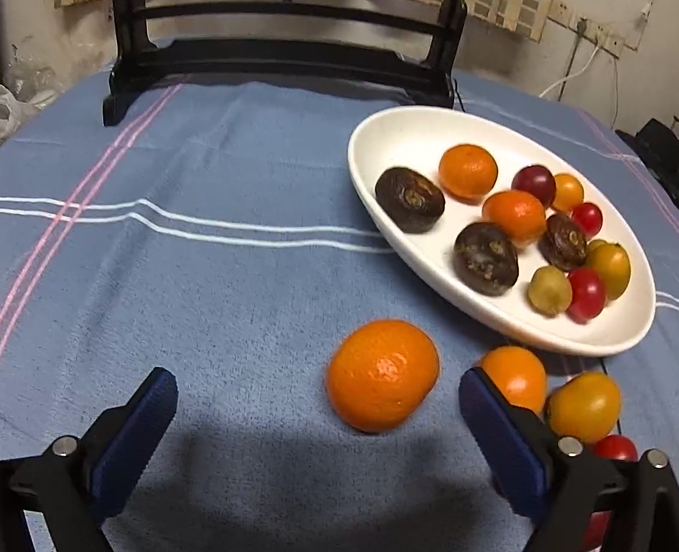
1. depth check: the spot at pixel (x=207, y=224) vs the mandarin near (x=382, y=375), which is farther
The spot at pixel (x=207, y=224).
2. depth check: the spot at pixel (x=151, y=108) vs the spot at pixel (x=337, y=291), which is farther
The spot at pixel (x=151, y=108).
3. depth check: the spot at pixel (x=222, y=86) vs the spot at pixel (x=531, y=83), which is farther
The spot at pixel (x=531, y=83).
